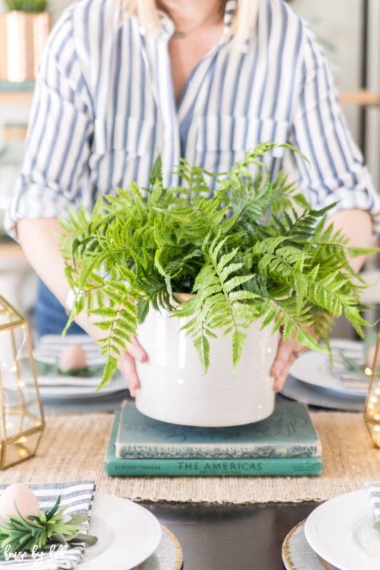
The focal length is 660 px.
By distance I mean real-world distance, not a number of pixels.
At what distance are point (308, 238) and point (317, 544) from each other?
37 cm

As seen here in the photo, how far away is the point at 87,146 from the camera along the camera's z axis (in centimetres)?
131

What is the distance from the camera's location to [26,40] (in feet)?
8.07

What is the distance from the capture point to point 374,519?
63 cm

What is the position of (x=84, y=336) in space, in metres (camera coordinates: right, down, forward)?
(-0.21, 0.10, 1.34)

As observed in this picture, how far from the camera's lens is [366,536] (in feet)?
1.98

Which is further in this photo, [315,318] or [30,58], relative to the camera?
[30,58]

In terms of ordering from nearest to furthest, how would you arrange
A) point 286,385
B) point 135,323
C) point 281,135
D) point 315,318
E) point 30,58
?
1. point 135,323
2. point 315,318
3. point 286,385
4. point 281,135
5. point 30,58

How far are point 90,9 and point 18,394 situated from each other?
0.81 metres

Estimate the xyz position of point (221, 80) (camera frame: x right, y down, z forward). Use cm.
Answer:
(6, -42, 137)

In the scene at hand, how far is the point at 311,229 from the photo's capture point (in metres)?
0.81

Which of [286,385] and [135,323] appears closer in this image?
[135,323]

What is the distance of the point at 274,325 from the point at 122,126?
798 millimetres

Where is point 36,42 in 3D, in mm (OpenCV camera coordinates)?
(-574, -905, 2473)

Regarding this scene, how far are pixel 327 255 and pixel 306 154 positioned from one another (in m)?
0.61

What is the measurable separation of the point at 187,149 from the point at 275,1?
0.36 m

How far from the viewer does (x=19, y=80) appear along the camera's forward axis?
8.30ft

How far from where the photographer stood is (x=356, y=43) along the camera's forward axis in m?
2.88

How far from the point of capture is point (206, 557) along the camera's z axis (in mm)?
614

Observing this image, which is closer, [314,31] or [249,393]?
[249,393]

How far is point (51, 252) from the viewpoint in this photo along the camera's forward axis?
106cm

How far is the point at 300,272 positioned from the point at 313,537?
252 millimetres

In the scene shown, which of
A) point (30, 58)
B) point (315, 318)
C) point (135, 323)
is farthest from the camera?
point (30, 58)
